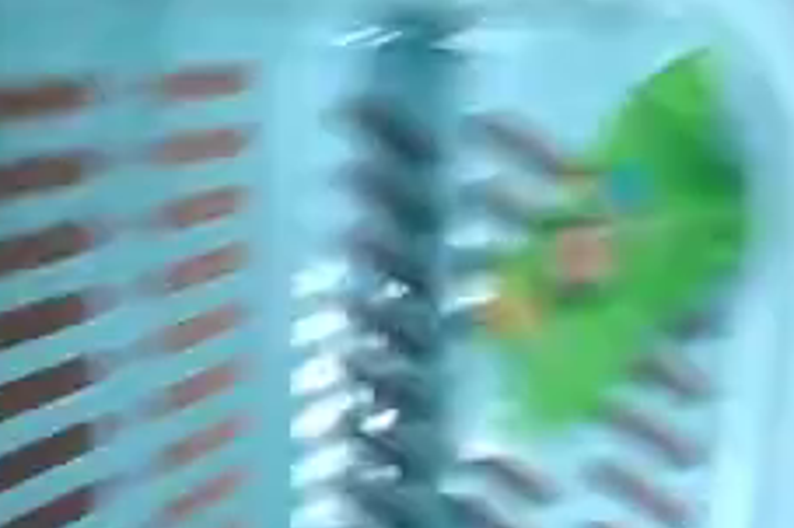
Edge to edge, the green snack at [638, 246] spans 51 mm.
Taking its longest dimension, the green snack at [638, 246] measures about 106 mm.
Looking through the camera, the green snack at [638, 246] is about 390 mm away.
